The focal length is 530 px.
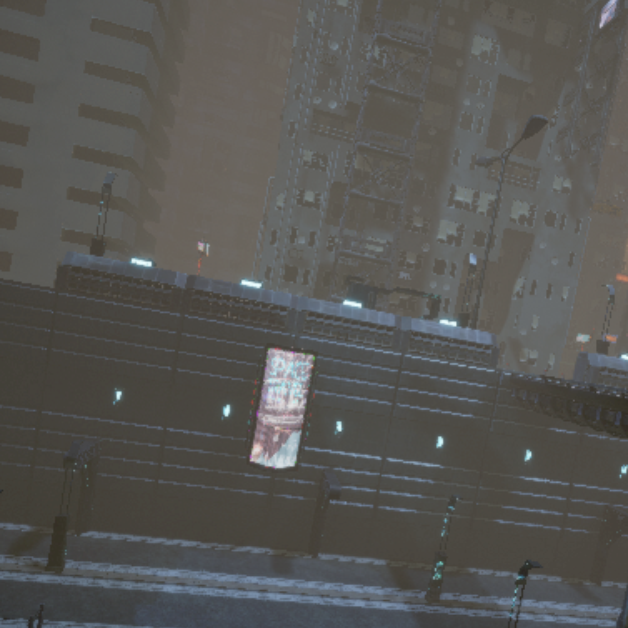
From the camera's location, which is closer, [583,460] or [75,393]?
[75,393]

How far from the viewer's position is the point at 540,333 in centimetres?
4509

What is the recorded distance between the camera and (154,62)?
45177 millimetres

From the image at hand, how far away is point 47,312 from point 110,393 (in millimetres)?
4944

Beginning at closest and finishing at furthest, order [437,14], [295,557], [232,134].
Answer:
1. [295,557]
2. [437,14]
3. [232,134]

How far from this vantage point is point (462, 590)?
26309 millimetres

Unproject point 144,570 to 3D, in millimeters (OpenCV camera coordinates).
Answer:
(-7780, 11942, 24295)

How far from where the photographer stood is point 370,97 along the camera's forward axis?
43.0 meters

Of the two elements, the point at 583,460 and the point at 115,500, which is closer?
the point at 115,500

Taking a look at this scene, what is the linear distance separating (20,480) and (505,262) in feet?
137

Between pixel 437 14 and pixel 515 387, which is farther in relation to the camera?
pixel 437 14

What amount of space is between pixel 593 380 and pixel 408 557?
15588 millimetres

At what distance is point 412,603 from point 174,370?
1704cm

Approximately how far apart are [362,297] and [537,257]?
21330mm

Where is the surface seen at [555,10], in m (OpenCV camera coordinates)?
(20.38, -24.95, 46.07)

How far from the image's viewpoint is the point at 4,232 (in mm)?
41920

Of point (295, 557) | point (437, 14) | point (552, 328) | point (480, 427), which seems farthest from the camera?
point (552, 328)

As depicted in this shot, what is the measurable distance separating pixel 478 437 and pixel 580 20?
124ft

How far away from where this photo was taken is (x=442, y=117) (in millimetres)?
45065

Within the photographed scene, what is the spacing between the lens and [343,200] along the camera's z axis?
149 ft

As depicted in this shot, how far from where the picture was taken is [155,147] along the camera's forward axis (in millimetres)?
51616

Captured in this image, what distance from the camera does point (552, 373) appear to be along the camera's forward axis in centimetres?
4509

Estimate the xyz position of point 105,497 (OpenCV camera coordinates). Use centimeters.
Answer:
(-1077, 973, 2821)
